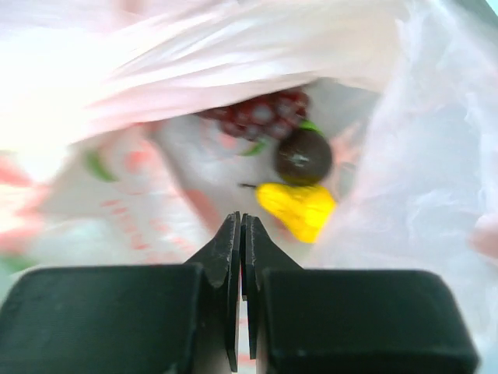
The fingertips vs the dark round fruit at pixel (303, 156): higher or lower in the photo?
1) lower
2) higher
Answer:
1)
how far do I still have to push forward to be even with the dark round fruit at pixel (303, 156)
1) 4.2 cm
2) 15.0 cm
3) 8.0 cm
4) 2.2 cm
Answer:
2)
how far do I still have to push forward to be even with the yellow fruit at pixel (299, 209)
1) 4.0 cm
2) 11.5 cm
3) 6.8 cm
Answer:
2)
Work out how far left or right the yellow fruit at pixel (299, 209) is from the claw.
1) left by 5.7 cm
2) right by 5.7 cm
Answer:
2)
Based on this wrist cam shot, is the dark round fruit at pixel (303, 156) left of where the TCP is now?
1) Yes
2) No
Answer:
2)
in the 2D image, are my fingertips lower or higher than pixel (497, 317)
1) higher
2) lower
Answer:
1)
